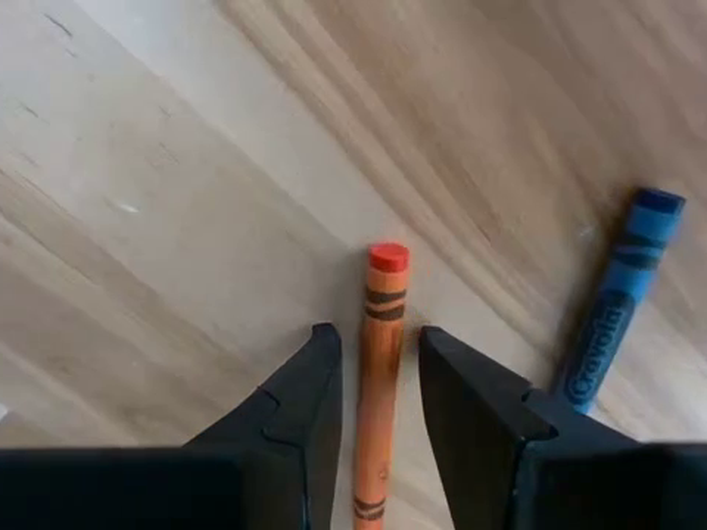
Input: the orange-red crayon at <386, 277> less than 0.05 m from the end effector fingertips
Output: Yes.
